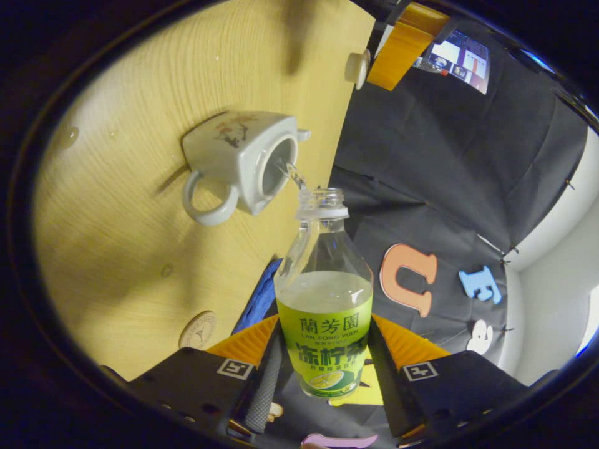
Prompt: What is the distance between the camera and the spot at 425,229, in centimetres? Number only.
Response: 69.6

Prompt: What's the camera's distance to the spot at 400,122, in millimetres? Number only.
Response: 700

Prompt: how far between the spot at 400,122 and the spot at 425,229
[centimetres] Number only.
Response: 52.6

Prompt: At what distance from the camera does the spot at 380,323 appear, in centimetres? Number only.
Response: 11.0

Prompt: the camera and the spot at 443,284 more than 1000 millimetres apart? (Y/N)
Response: N

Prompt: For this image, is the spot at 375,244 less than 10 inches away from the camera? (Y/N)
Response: N

